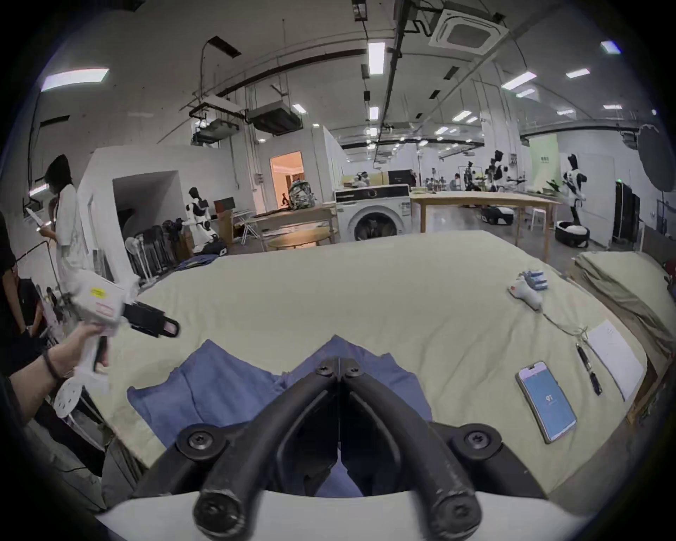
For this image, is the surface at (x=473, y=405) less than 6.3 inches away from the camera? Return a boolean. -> false
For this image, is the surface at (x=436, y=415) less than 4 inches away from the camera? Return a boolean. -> false
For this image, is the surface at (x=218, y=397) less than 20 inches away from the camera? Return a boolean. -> true
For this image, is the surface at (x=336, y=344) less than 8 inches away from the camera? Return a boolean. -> false
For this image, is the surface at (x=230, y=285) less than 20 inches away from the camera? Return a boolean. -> false
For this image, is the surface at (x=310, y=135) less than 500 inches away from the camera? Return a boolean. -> true
